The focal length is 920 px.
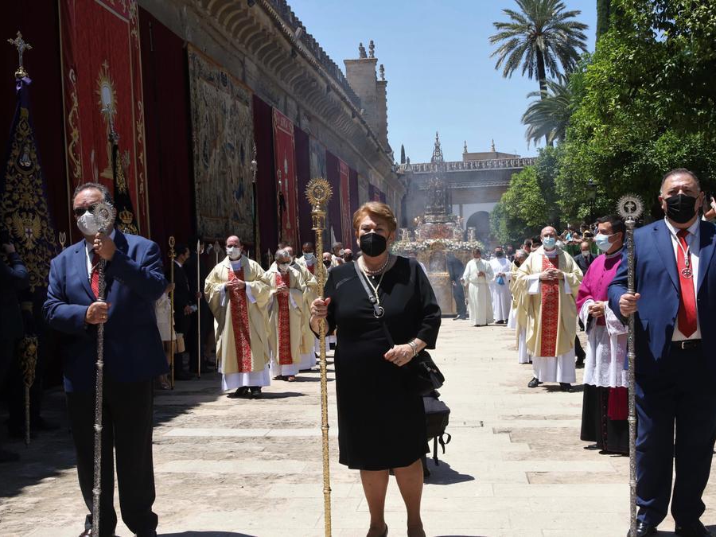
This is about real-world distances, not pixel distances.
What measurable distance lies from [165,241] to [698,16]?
12.0m

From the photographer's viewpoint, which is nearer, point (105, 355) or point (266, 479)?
point (105, 355)

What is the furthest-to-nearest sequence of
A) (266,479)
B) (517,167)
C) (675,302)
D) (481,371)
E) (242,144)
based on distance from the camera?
(517,167) > (242,144) > (481,371) > (266,479) > (675,302)

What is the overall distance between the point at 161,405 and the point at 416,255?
61.3 feet

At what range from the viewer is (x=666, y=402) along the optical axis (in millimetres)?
4586

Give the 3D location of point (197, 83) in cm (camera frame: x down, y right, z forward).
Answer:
(-325, -280, 1629)

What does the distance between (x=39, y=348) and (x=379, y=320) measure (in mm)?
5011

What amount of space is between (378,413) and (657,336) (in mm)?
1456

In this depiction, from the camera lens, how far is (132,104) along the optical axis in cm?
1298

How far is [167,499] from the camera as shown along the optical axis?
5.91 meters

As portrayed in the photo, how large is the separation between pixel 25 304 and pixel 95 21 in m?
4.88

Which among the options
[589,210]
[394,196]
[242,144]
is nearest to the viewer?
[242,144]

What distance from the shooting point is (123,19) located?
41.8 feet

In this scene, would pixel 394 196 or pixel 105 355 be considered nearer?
pixel 105 355

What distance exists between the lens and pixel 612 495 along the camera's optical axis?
561 centimetres

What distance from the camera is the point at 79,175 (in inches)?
428

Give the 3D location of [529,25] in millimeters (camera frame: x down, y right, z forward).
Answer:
(-14228, 10018, 53492)

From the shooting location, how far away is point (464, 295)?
26.8 metres

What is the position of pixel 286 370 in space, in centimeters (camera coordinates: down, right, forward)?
(140, -98, 1277)

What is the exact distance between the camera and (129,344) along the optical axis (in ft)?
15.2

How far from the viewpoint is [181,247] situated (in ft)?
47.9

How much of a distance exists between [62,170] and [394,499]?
21.4 ft

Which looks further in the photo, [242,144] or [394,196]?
[394,196]
